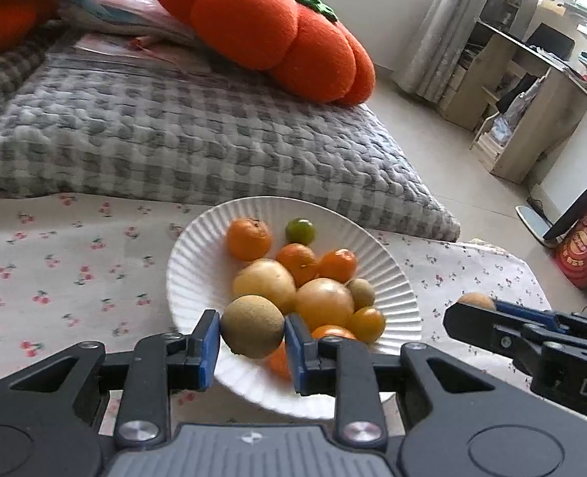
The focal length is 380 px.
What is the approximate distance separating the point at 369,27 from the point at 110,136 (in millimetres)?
2297

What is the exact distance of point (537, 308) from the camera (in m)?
0.486

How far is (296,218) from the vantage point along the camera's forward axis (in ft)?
1.125

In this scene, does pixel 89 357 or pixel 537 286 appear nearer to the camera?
pixel 89 357

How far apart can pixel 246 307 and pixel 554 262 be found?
178.3cm

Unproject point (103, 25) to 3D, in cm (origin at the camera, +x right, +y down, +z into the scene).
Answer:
(-26.5, -31.1, 43.3)

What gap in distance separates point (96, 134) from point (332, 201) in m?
0.261

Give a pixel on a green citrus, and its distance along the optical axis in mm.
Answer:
(299, 230), 338 mm

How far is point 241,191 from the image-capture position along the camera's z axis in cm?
38.3

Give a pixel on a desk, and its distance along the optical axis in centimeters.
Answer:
[537,90], 151.5 centimeters

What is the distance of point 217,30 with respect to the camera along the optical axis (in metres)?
0.385

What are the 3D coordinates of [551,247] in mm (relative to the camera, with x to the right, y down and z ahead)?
(1231, 46, 1494)

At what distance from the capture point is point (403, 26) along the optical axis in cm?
212.9

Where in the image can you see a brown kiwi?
(253, 326)

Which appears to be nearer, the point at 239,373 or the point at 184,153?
the point at 239,373

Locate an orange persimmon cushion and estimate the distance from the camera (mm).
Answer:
(263,24), 386 mm

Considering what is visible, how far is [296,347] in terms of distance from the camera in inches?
4.57

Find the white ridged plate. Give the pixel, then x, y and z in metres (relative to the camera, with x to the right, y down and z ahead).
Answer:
[192, 273], at (-0.077, 0.027, 0.281)

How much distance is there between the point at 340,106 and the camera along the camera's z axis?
53.6cm

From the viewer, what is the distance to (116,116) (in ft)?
1.093

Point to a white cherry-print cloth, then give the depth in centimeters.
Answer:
(24, 273), 25.4 centimeters

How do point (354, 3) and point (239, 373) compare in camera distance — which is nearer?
point (239, 373)

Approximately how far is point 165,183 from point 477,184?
67.24 inches
